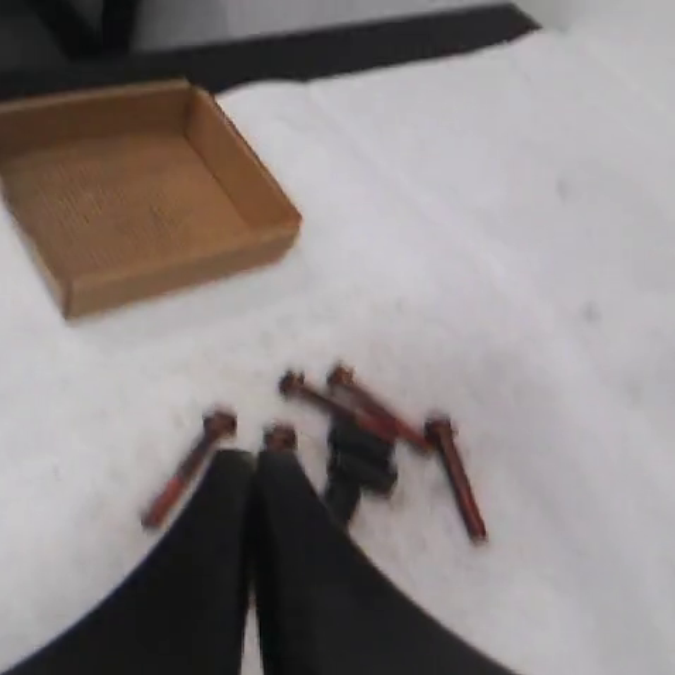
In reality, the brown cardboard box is 0.163 m wide.
